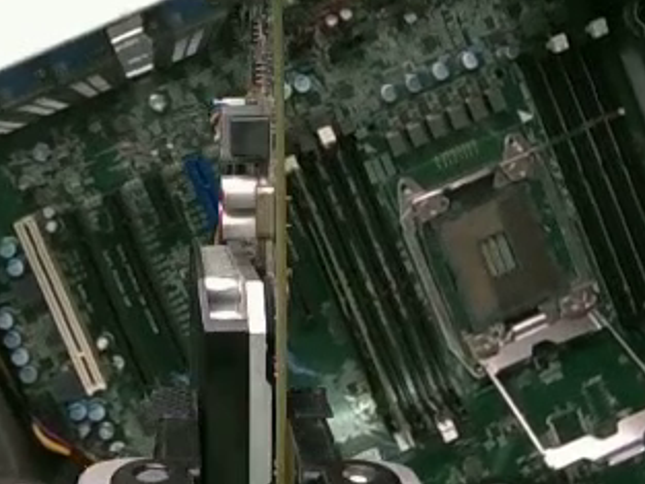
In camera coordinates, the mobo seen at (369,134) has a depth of three hundred eighty-seven millimetres.
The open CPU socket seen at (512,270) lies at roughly four hundred seven millimetres from the camera.
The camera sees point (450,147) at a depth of three hundred ninety-four millimetres.
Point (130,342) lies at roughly three hundred seventy-five millimetres from the camera.
